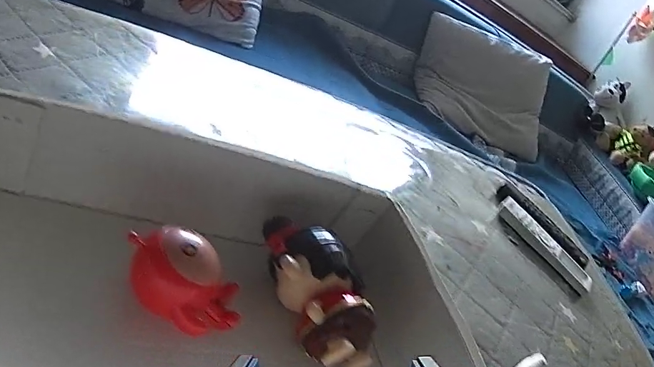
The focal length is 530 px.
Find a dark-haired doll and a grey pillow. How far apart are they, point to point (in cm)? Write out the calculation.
Dark-haired doll: pixel (316, 278), depth: about 30.5 cm
Grey pillow: pixel (486, 84), depth: about 194.6 cm
Gap across the image: about 85.5 cm
Depth gap = 194.6 - 30.5 = 164.1 cm
Total distance = sqrt(gap across the image^2 + depth gap^2) = sqrt(85.5^2 + 164.1^2) = 185.0 cm
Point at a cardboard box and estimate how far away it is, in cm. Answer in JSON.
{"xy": [10, 303], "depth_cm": 23.1}
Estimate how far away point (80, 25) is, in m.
0.461
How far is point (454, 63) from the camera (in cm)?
191.6
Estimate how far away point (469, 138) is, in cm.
185.5
